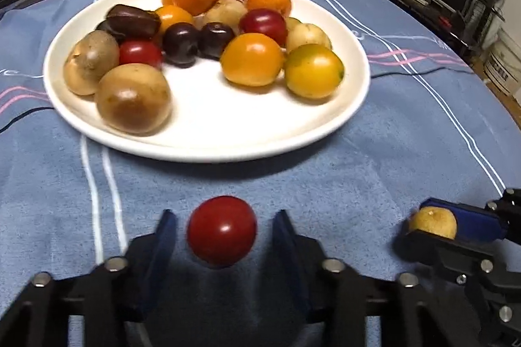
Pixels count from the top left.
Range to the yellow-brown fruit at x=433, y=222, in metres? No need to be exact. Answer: That's 0.09 m.
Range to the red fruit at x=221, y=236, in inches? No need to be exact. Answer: Close to 4 in.
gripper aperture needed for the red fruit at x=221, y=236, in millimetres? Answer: That'd be about 32 mm.
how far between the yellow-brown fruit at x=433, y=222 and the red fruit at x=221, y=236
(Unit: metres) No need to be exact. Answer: That's roughly 0.10 m.
